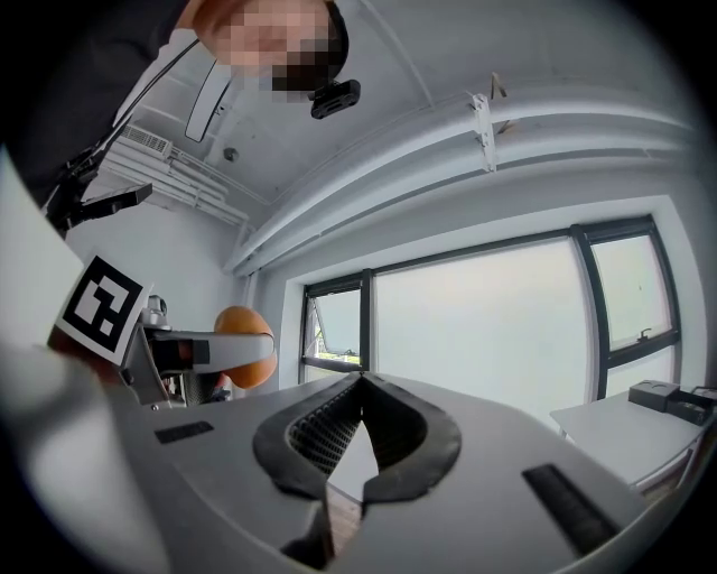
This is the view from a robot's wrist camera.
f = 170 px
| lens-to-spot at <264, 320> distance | 1.96 m. |
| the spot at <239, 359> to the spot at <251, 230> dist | 2.73 m. |
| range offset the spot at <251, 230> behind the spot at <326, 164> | 0.44 m. |
